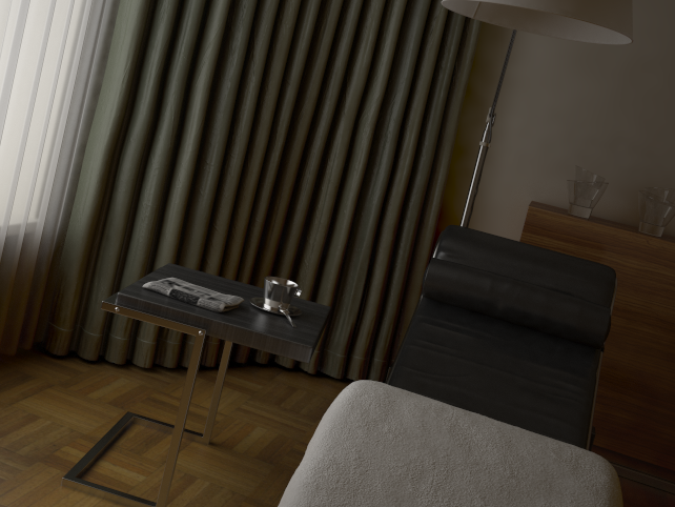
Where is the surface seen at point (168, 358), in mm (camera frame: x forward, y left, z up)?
(3452, 624, -385)

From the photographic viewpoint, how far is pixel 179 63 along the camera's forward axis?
10.5ft

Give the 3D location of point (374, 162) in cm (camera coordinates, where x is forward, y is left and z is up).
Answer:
(379, -15, 37)

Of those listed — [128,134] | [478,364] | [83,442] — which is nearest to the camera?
[83,442]

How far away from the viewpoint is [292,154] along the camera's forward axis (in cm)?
359

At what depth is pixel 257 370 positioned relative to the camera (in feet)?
12.4

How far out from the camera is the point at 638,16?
3.89m

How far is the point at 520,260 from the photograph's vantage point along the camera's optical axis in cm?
310

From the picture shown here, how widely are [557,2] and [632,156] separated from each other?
210 centimetres

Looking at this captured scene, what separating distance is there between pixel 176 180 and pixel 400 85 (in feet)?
3.35

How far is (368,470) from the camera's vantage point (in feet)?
6.20

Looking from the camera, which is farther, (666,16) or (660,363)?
(666,16)

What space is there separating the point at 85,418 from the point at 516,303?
53.8 inches

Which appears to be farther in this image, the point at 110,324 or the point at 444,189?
the point at 444,189

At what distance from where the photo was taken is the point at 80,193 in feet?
10.5

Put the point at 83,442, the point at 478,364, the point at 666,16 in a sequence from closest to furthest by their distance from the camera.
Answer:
the point at 83,442 < the point at 478,364 < the point at 666,16

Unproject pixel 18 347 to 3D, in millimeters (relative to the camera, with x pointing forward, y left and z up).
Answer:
(3301, 1143, -338)

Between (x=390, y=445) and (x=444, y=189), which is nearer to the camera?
(x=390, y=445)

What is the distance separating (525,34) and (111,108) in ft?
6.11

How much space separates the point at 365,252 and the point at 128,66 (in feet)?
4.14

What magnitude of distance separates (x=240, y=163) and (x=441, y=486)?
5.90 ft

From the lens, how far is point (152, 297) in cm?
240

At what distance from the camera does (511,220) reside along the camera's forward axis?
4098 millimetres
